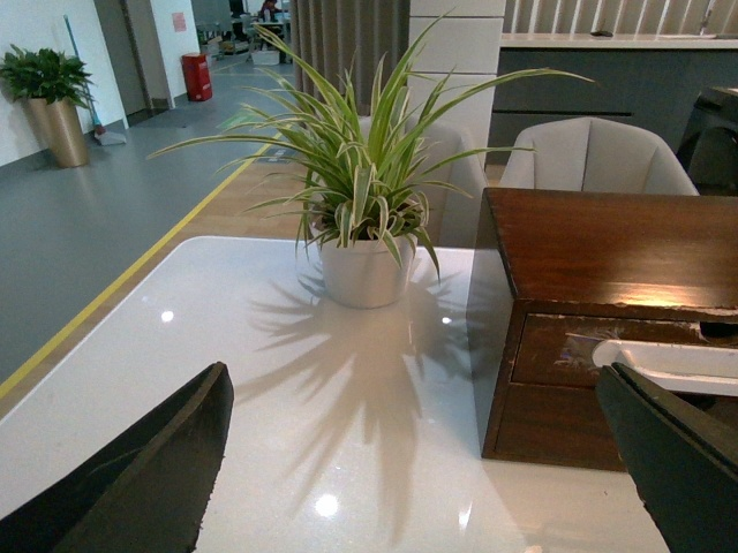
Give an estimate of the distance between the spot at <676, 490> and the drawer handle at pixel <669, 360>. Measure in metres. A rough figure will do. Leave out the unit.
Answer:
0.36
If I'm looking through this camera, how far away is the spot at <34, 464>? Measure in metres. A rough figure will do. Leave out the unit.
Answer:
0.48
